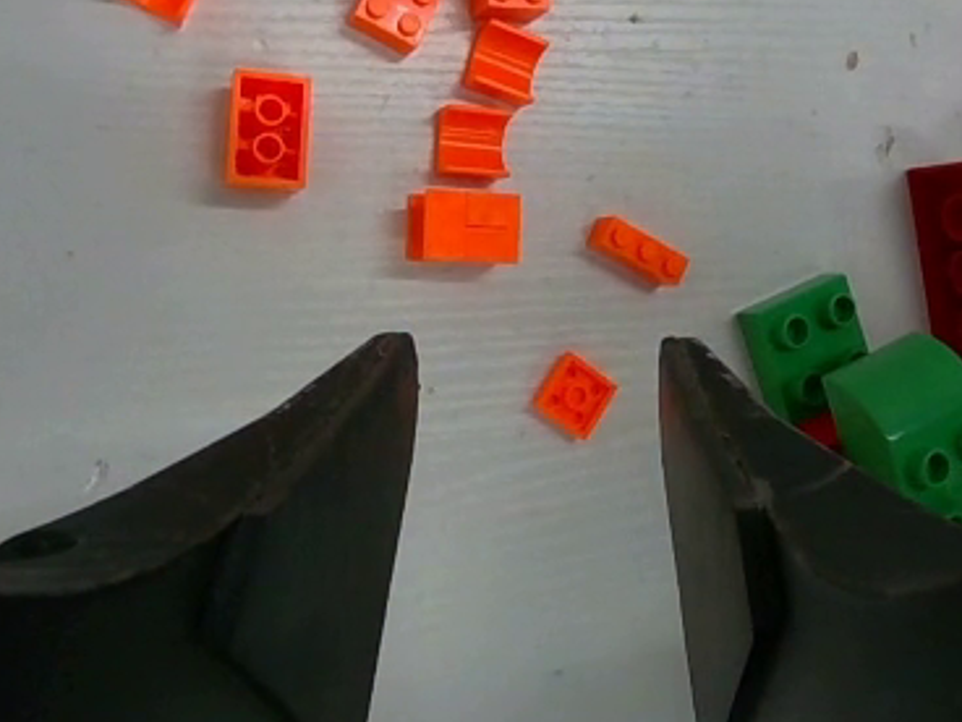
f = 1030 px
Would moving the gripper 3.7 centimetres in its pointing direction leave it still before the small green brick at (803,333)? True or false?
true
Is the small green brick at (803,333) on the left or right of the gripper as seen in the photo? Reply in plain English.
With respect to the fingers, the small green brick at (803,333) is located on the right.
